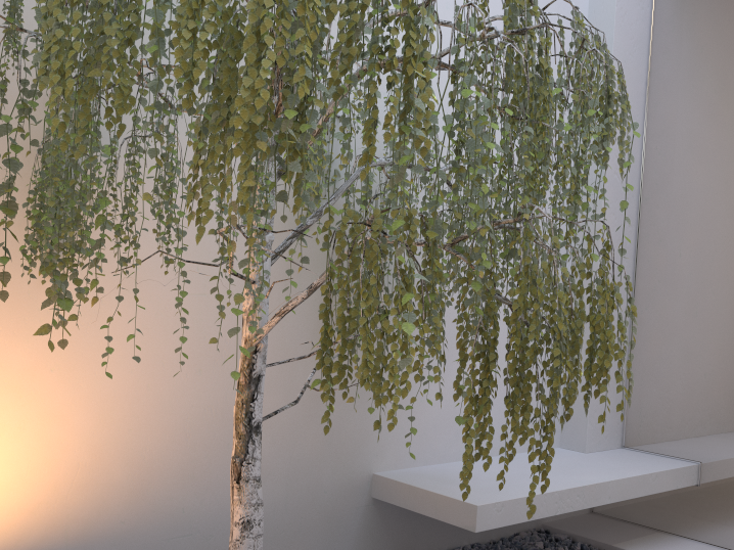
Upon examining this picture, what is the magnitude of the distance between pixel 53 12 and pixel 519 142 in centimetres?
106

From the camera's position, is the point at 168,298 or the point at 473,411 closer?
the point at 473,411

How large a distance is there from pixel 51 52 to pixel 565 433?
3165 millimetres

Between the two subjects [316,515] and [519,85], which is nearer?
[519,85]

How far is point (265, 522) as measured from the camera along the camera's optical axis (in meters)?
3.46

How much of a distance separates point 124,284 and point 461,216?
1.27 metres

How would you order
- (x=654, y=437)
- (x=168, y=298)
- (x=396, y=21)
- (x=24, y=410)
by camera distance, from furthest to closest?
(x=654, y=437) → (x=168, y=298) → (x=24, y=410) → (x=396, y=21)

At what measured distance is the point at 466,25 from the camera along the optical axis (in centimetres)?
217

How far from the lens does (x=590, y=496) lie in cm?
352

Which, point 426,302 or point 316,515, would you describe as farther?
point 316,515

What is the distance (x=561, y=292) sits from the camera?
2081 millimetres

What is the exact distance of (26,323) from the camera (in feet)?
9.84

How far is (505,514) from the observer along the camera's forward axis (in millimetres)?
3246

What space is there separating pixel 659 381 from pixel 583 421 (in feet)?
1.45

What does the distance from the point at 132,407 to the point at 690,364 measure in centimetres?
254

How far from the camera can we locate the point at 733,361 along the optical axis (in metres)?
3.85

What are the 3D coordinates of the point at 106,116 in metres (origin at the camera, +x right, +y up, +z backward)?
(-0.57, 0.35, -2.11)

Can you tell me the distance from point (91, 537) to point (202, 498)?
38 centimetres

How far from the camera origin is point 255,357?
282cm

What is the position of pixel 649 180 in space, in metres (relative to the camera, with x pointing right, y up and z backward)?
(1.46, 0.50, -4.35)

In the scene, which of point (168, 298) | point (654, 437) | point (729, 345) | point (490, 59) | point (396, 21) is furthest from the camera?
point (654, 437)

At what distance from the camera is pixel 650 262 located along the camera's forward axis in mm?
4309

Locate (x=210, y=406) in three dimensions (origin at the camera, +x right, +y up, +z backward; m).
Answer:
(-0.55, -0.49, -3.33)
